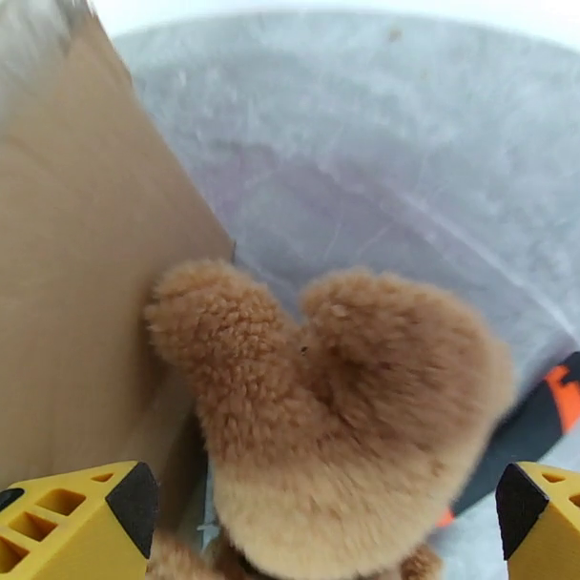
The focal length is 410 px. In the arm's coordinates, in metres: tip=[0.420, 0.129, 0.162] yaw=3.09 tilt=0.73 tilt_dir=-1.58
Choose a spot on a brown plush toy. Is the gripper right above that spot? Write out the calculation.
Brown plush toy: pixel (342, 419)
Where the gripper would land: (336, 465)
Error right in the picture ≈ 0.002 m
Error up in the picture ≈ 0.016 m
Picture right, in the arm's axes = (cos(yaw), sin(yaw)) = (cos(3.09), sin(3.09)) = (-0.999, 0.052)
Picture up, in the arm's axes = (-sin(yaw), cos(yaw)) = (-0.052, -0.999)
Move = error right × picture right + error up × picture up = 0.002 × (-0.999, 0.052) + 0.016 × (-0.052, -0.999) = (-0.003, -0.016) m
Target = tip + move = (0.420, 0.129) + (-0.003, -0.016) = (0.417, 0.113) m
Length of the move = √((-0.003)² + (-0.016)²) = 0.016 m
Lined up (within 0.02 m)? 0.016 < 0.02, so yes
